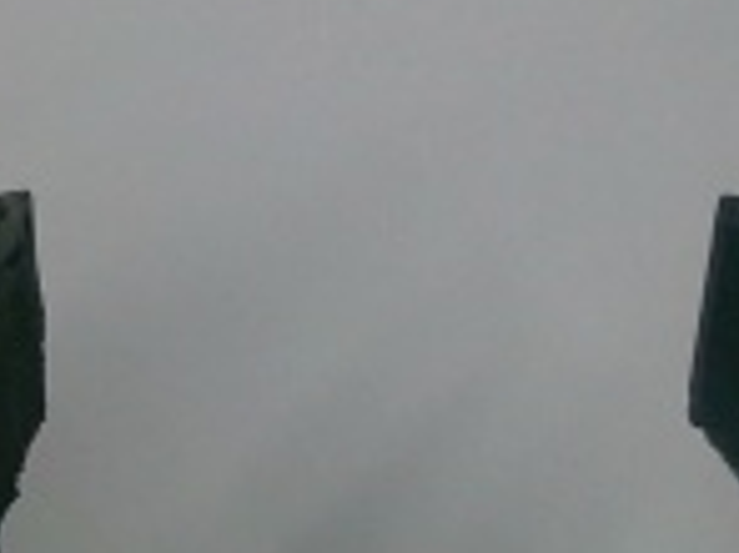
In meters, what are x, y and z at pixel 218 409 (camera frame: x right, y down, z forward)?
(-0.028, 0.024, 0.201)

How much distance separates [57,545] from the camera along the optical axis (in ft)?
0.60

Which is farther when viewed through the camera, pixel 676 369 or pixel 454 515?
pixel 676 369

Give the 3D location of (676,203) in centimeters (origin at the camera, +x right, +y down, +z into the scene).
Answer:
(6.7, -1.6, 24.5)

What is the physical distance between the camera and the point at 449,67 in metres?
0.26

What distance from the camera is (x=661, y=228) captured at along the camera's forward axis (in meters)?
0.24

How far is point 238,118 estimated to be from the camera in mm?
239

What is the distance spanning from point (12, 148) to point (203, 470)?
0.272 ft

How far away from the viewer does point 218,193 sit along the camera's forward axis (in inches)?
8.95

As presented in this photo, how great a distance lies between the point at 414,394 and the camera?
0.21 m

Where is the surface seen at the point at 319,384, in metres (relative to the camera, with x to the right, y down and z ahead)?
(-0.010, 0.020, 0.207)

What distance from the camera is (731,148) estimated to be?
257 millimetres

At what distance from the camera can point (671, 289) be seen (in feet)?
0.76

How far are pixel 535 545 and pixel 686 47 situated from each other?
137mm

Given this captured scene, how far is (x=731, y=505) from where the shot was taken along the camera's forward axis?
0.683ft

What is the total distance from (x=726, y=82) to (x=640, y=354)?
0.275 ft

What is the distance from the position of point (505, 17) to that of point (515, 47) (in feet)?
0.03

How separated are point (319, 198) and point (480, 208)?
35mm
